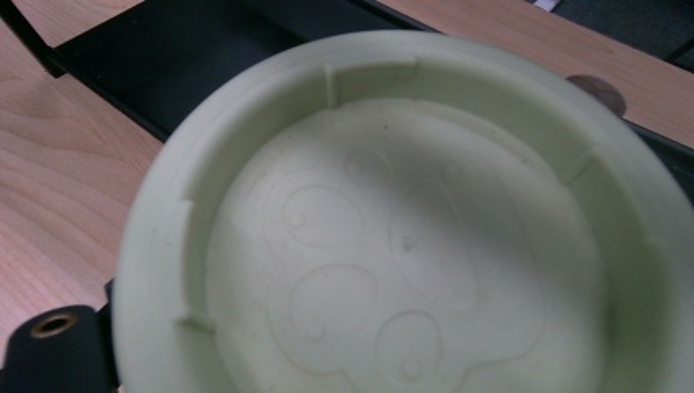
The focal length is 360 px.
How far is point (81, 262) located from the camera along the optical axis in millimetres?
183

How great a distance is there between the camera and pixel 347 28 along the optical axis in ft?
0.900

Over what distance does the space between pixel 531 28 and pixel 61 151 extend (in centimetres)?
37.4

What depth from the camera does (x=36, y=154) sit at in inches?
8.43

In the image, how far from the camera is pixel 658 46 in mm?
1262

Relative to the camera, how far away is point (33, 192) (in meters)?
0.202

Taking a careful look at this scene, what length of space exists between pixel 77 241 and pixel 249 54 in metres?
0.158

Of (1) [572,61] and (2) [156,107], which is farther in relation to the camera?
(1) [572,61]

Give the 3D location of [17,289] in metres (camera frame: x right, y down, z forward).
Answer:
(-0.163, 0.046, 0.175)

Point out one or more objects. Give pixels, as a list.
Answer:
- pale green round dish [410, 238]

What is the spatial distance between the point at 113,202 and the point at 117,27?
140 mm

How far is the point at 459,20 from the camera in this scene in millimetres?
313

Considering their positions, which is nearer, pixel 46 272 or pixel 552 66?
pixel 46 272

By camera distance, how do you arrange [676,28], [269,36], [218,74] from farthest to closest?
[676,28] → [269,36] → [218,74]

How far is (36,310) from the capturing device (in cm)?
17.0

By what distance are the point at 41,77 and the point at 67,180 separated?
9.6 centimetres

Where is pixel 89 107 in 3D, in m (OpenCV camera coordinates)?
(-0.171, -0.059, 0.235)

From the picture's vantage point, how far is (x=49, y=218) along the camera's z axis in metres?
0.194
